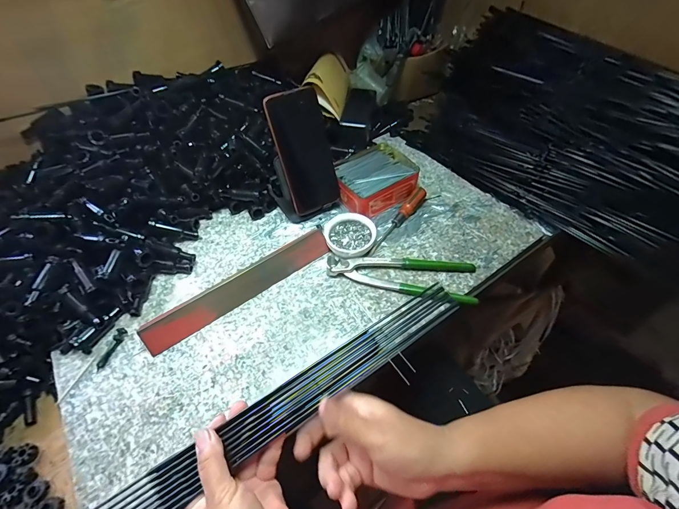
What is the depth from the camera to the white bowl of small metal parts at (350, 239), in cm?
47.3
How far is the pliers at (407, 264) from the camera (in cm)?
43.6
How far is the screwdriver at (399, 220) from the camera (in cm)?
49.3
